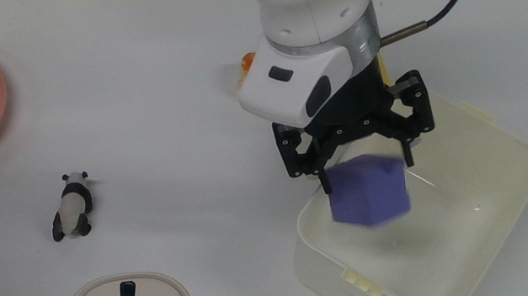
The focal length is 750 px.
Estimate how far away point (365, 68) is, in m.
0.62
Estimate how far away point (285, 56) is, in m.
0.59
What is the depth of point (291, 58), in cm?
58.6
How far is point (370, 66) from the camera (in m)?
0.62
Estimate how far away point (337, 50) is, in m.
0.57
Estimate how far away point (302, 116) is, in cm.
58.1
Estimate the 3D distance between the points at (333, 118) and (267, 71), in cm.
8.6
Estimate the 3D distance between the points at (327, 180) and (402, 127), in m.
0.09
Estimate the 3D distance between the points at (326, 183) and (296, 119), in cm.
18.1
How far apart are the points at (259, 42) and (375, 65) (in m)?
0.10
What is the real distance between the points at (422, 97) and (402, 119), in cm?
4.8
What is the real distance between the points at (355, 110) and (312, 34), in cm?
9.9
